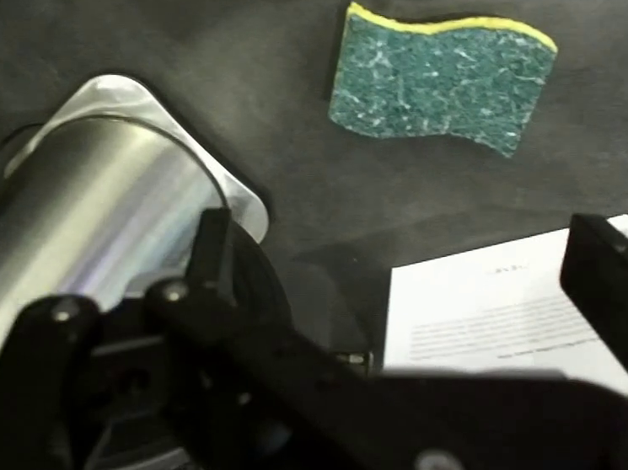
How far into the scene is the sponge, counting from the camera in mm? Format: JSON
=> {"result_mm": 340}
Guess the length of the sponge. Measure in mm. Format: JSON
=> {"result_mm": 111}
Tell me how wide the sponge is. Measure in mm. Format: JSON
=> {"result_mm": 65}
